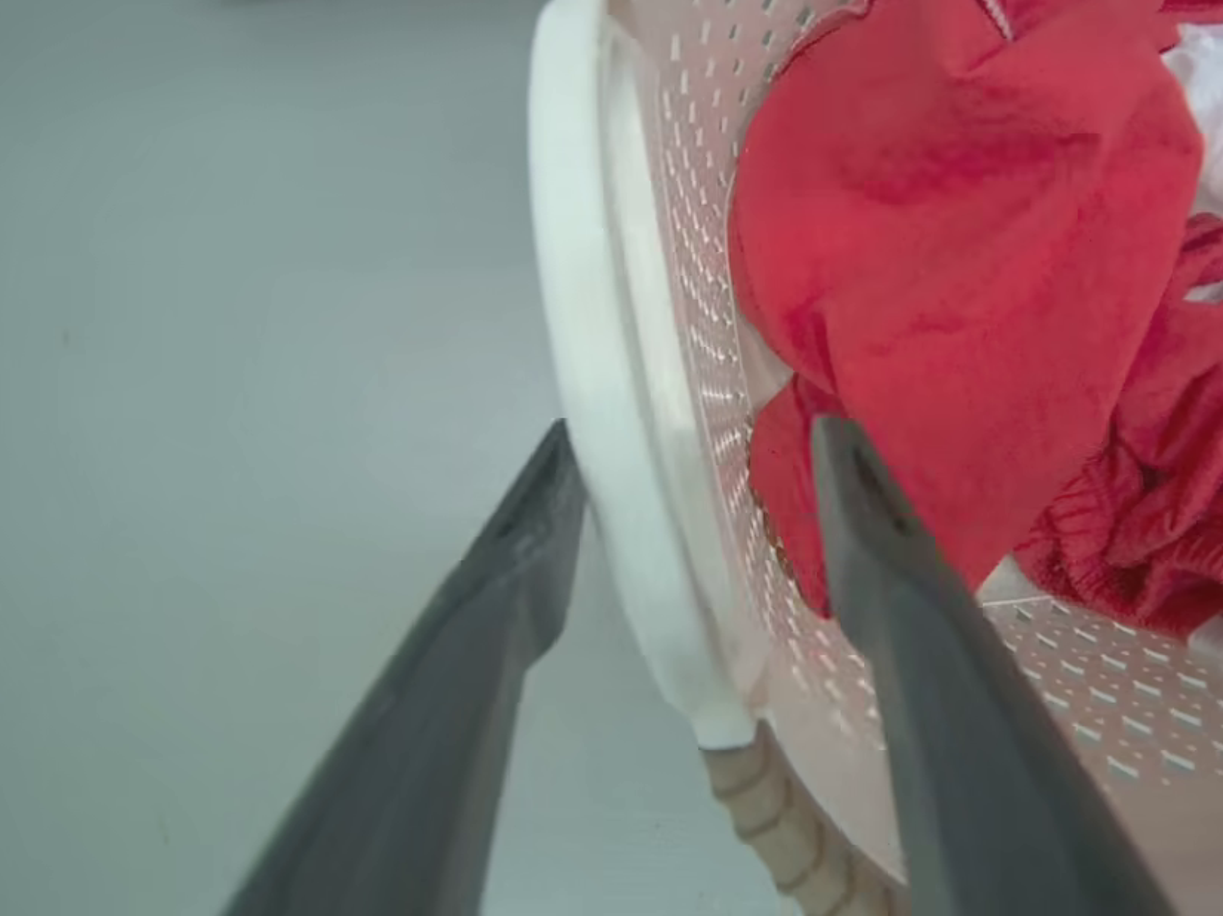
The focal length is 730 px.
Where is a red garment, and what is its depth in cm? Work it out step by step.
Location: (971, 162)
Edges: (749, 131), (1140, 336)
Span in the image = sqrt((1140 - 749)**2 + (336 - 131)**2) = 441 px
True span ~ 11.0 cm
Distance from the camera = focal length * true span / span in the image = 730 * 11.0 / 441 = 18.2 cm
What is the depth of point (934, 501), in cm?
18.2
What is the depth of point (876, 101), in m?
0.175
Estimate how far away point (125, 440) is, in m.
0.256
